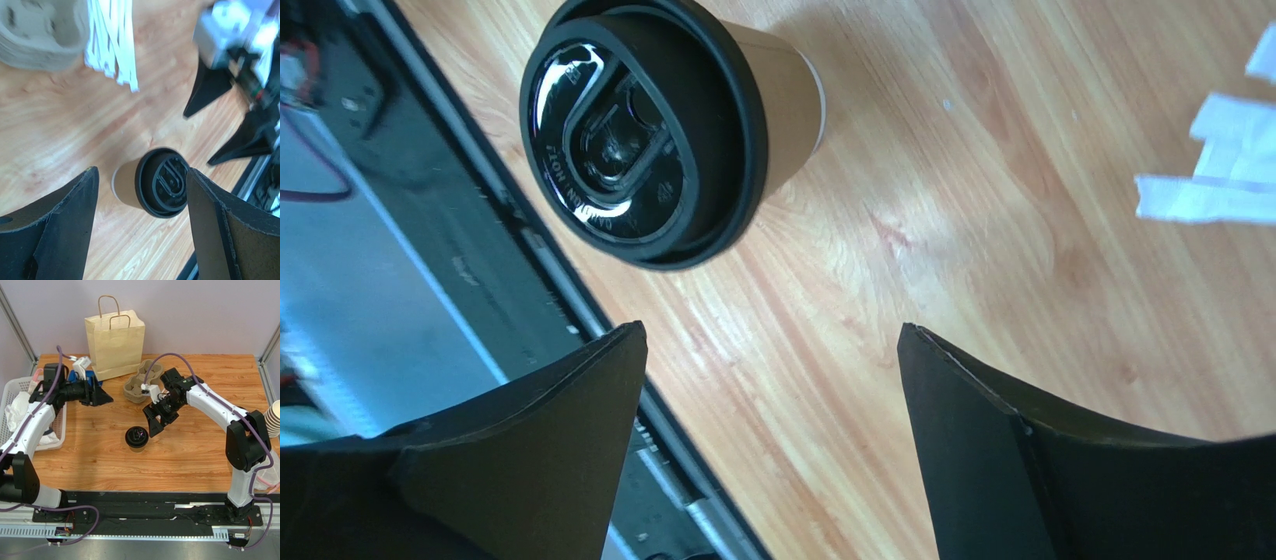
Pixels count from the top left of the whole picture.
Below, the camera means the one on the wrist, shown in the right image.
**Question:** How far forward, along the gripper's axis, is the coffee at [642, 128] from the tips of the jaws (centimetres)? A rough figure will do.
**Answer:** Around 4 centimetres.

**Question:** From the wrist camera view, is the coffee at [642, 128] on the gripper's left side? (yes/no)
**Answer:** Yes.

